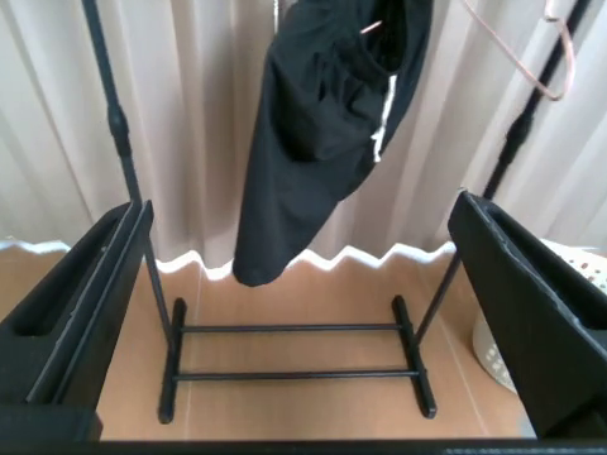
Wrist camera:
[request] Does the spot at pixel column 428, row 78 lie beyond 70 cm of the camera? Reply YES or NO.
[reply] YES.
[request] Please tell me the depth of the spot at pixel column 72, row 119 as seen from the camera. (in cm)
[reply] 111.4 cm.
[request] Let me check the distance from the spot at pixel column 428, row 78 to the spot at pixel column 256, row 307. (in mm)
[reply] 896 mm.
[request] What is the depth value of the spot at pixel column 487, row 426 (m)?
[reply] 1.234 m.
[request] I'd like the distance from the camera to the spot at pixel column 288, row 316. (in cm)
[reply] 142.7 cm.
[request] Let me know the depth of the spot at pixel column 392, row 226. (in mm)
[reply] 1543 mm.
